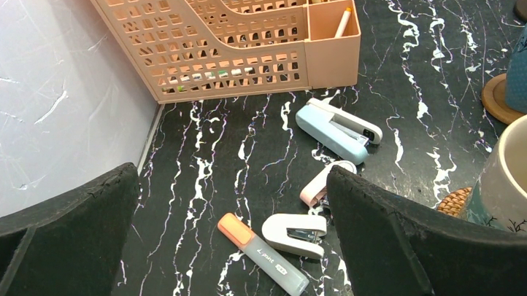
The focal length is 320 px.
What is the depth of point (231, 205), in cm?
39.1
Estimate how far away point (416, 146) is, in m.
0.377
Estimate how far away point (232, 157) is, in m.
0.433
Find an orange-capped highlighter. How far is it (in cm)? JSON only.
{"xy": [282, 271], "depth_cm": 31.8}
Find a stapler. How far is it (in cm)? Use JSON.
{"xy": [293, 231], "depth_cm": 33.3}
